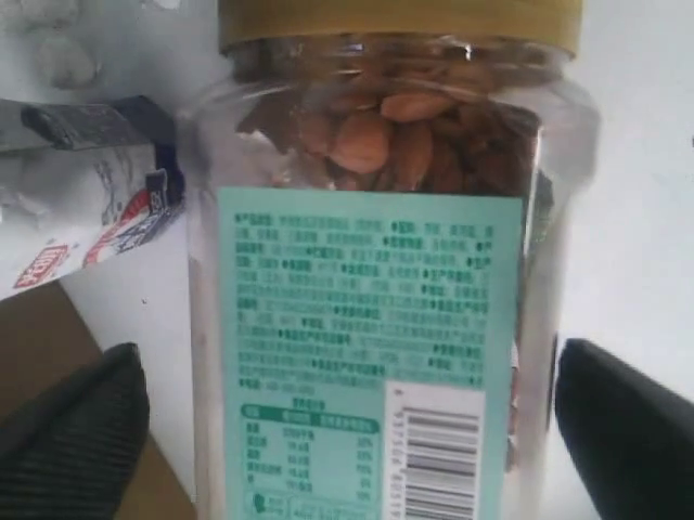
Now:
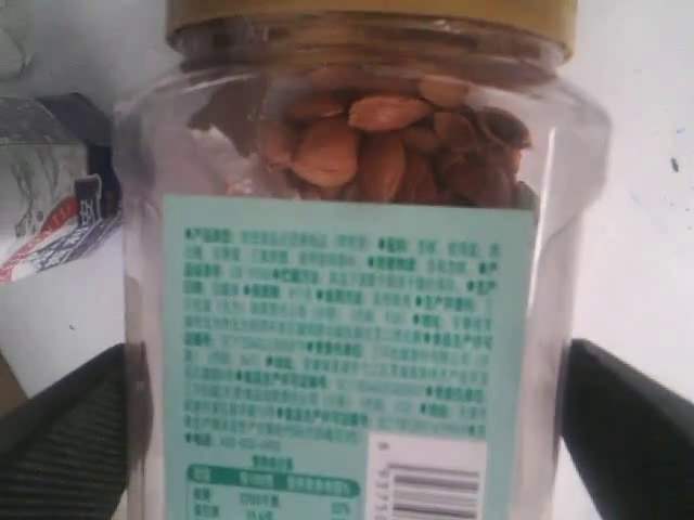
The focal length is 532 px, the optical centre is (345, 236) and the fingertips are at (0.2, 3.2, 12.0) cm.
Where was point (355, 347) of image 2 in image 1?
[374, 311]
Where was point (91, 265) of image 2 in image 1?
[159, 248]
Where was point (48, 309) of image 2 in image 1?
[123, 286]
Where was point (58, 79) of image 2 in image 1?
[125, 84]
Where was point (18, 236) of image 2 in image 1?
[104, 224]
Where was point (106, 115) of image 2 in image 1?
[170, 117]
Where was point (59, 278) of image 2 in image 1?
[134, 260]
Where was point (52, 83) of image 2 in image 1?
[120, 88]
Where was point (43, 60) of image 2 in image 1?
[112, 68]
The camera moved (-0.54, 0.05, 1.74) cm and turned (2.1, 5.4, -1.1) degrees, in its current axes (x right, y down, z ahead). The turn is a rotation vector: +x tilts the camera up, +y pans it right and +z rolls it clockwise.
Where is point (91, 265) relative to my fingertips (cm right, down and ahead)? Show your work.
Match in image 1: (159, 248)
Lens distortion: small
Without the rotation = (159, 248) rotated by (-2.1, -5.4, 1.1) degrees = (100, 264)
Shift in x = 100 - 91 = 9 px, too small to triangulate
Estimated depth ≈ 18.5 cm
Right of the camera = (x - centre x) × depth / focal length = (91 - 345) × 18.5 / 532 = -8.8 cm
Down from the camera = (y - centre y) × depth / focal length = (265 - 236) × 18.5 / 532 = 1.0 cm
Offset = (right, down, depth) - fingertips = (-8.8, 1.0, 18.5) - (0.2, 3.2, 12.0) = (-9.0, -2.2, 6.5) cm
Between the fingers? no
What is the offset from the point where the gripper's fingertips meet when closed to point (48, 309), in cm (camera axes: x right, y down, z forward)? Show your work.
Match in image 1: (123, 286)
Lens distortion: small, but the parallax is too slight for a reliable depth
Estimated depth ≈ 19.1 cm
Right of the camera ≈ -10.5 cm
Down from the camera ≈ 2.6 cm
Offset = (right, down, depth) - fingertips = (-10.5, 2.6, 19.1) - (0.2, 3.2, 12.0) = (-10.7, -0.6, 7.1) cm
Between the fingers? no
